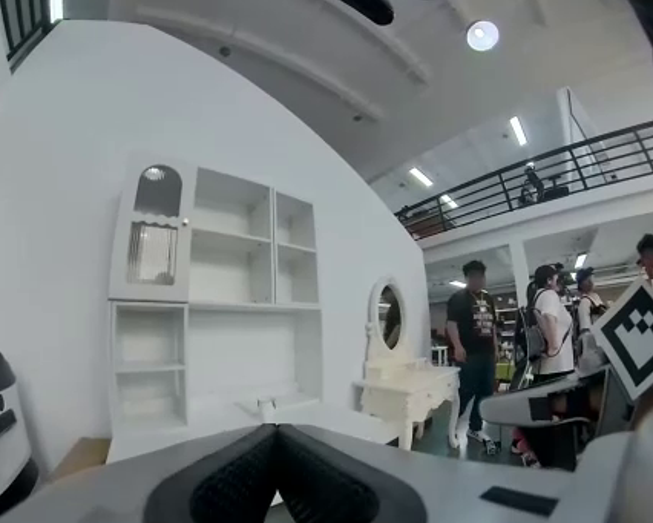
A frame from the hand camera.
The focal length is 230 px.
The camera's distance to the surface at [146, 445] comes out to 1.4 feet.
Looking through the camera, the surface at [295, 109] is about 14.4 feet away.
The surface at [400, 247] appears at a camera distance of 8.4 feet.
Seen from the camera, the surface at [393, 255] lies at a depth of 7.8 feet.
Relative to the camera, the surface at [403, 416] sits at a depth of 4.1 feet.
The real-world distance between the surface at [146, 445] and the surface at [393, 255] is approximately 7.8 feet.
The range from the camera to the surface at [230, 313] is 3.6 feet.
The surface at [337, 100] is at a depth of 15.9 feet.
